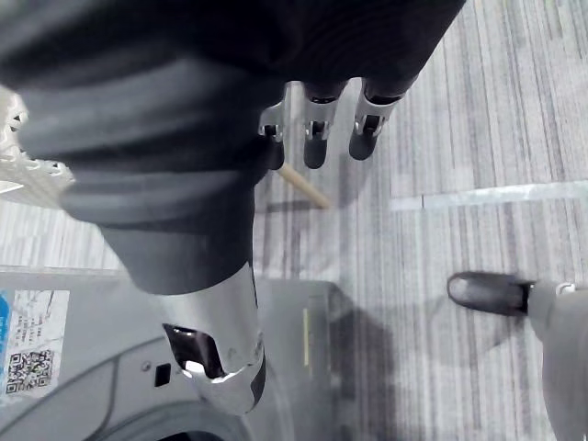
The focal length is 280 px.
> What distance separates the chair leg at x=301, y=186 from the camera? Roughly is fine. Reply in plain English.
560mm.
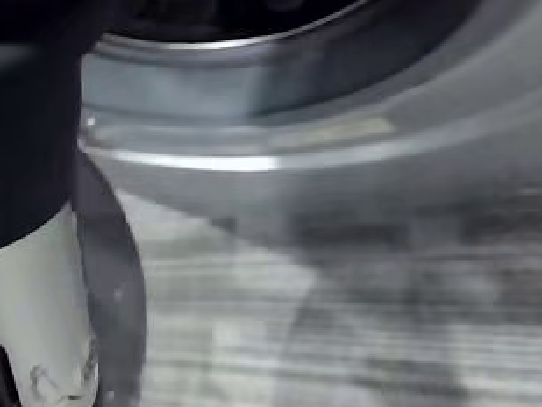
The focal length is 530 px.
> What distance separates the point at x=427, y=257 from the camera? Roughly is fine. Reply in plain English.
648mm.
